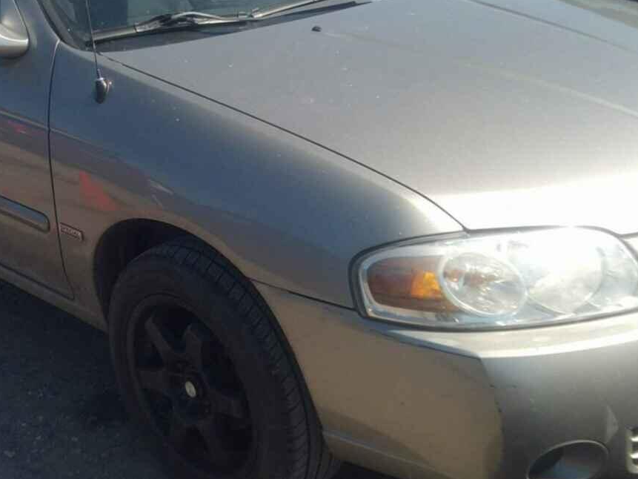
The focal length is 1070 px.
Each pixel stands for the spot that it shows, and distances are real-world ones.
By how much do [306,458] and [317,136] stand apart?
740mm

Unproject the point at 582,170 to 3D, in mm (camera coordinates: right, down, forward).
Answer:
(546, -145, 2327)

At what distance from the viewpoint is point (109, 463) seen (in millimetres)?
3051

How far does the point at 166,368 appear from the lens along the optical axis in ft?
9.09

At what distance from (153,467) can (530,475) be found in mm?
1193

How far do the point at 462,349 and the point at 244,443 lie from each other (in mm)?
752

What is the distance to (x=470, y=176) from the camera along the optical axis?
230 centimetres

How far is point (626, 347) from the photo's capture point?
7.18 feet

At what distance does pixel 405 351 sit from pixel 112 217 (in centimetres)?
93

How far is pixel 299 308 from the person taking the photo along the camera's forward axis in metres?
2.32

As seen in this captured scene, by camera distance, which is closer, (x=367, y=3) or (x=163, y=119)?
(x=163, y=119)

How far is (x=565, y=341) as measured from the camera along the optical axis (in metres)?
2.17

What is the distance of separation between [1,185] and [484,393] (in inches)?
64.6

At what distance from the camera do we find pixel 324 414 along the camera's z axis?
2.40m

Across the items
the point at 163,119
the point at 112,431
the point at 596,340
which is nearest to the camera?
the point at 596,340

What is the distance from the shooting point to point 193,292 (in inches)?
98.5

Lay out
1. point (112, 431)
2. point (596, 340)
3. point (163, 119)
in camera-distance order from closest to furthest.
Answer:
point (596, 340) → point (163, 119) → point (112, 431)

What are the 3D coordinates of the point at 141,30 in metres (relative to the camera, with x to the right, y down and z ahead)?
(-0.50, -0.59, 2.97)

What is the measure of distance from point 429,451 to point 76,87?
4.35 feet

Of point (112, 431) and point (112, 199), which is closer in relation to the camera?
point (112, 199)

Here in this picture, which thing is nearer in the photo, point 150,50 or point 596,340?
point 596,340

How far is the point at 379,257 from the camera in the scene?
7.30 ft

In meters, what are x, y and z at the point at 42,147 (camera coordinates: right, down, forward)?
(-0.76, -0.25, 2.89)
